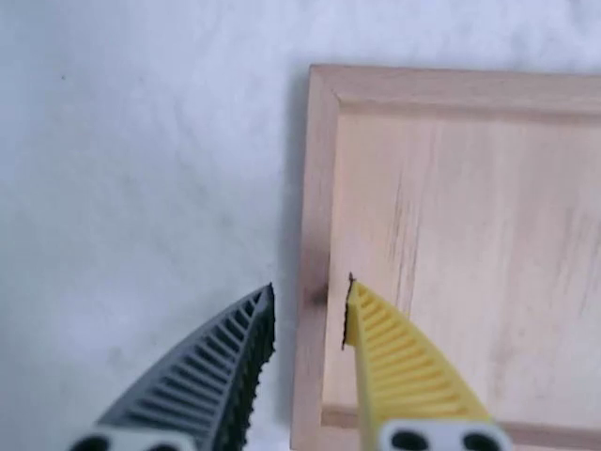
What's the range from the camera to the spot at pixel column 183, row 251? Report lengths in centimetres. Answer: 13.7
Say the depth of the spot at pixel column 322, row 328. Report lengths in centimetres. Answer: 13.4
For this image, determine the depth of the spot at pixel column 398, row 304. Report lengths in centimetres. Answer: 13.5
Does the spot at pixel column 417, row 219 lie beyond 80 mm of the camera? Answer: yes
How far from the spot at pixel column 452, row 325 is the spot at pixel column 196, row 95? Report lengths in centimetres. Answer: 10.7
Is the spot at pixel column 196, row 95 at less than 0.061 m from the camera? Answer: no
